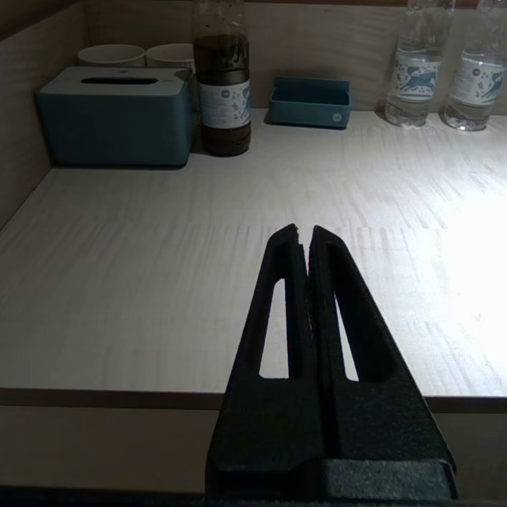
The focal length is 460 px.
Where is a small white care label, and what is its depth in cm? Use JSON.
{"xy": [222, 99], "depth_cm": 53.9}
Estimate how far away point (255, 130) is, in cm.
65.4
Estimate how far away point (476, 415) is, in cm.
32.2
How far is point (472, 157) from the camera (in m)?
0.603
